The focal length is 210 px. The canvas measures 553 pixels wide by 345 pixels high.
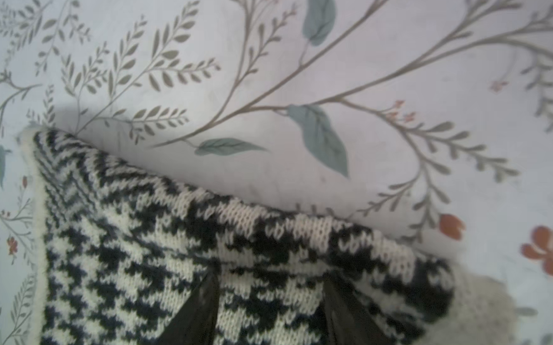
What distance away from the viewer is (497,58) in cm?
8.0

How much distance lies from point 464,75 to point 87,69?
0.669ft

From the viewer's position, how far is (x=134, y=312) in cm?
12.9

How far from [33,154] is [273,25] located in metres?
0.181

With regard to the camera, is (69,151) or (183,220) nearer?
(183,220)

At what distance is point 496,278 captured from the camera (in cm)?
8.5

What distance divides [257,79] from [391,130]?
66 mm

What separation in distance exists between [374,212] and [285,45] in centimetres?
8.3

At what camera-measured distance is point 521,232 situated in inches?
3.23

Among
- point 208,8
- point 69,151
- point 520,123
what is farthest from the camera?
point 69,151

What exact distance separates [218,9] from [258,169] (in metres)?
0.081

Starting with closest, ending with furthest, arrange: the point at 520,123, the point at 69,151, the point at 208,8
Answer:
1. the point at 520,123
2. the point at 208,8
3. the point at 69,151

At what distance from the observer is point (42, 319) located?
0.155 meters

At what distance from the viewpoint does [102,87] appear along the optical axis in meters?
0.130

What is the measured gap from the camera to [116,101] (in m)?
0.128

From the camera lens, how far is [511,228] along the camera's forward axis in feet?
0.272

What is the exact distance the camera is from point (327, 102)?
97 mm

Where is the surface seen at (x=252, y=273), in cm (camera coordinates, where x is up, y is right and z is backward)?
(-4.5, -1.2, -10.3)

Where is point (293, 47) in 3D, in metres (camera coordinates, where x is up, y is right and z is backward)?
(0.055, 0.008, -0.099)

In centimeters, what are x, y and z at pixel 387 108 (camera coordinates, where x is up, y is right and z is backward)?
(2.6, 4.7, -9.1)

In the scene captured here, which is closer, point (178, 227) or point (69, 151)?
point (178, 227)

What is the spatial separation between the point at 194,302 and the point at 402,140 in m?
0.100

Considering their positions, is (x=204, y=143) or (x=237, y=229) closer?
(x=237, y=229)
